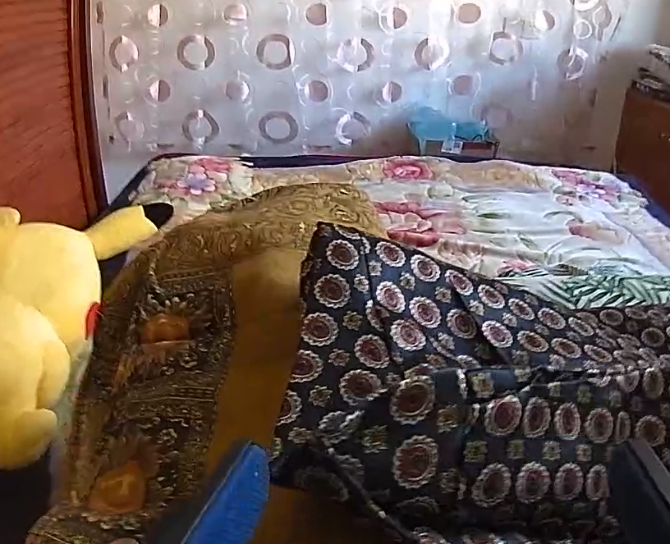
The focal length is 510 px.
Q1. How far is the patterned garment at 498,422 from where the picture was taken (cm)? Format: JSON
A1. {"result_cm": 15.9}

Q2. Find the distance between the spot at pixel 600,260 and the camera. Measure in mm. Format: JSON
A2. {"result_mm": 923}

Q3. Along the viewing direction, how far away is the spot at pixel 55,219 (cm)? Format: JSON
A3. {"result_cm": 95.4}

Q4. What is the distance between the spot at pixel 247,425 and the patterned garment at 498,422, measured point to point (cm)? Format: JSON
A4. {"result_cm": 9.9}

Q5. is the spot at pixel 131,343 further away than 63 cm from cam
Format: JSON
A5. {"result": false}

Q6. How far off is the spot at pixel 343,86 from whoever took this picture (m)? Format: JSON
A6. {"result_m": 1.892}

